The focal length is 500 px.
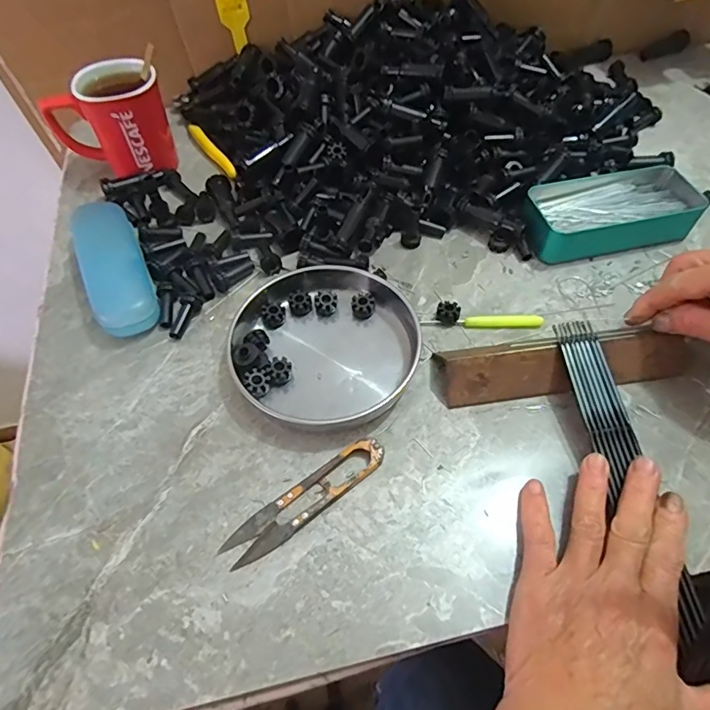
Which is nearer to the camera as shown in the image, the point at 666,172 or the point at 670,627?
the point at 670,627

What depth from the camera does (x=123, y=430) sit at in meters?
0.358

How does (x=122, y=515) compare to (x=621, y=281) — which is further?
(x=621, y=281)

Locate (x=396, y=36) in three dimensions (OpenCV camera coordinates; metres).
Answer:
(0.045, -0.346, 0.540)

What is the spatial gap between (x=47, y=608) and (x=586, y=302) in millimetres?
447

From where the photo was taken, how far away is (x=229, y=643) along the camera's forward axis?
11.10 inches

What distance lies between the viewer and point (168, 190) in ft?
1.676

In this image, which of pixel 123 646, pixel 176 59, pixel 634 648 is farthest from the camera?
pixel 176 59

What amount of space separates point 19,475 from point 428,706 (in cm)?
37.3

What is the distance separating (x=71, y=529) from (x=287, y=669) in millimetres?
163

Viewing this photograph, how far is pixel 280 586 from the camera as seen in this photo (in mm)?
298

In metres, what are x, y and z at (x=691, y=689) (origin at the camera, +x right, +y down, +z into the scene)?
(0.174, 0.174, 0.258)

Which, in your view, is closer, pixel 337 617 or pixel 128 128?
pixel 337 617

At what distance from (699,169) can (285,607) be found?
23.46 inches

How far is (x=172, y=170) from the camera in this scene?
20.20 inches

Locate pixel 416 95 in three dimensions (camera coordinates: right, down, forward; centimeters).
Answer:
(6.2, -26.2, 50.3)

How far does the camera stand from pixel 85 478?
0.339 metres

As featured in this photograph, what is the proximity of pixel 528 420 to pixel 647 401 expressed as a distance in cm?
9.4

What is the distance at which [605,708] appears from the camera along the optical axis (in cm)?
23.7

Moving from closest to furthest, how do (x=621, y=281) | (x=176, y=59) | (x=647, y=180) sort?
(x=621, y=281)
(x=647, y=180)
(x=176, y=59)

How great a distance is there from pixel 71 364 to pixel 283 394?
0.171m

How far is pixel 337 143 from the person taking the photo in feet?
1.623

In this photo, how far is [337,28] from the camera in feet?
1.841
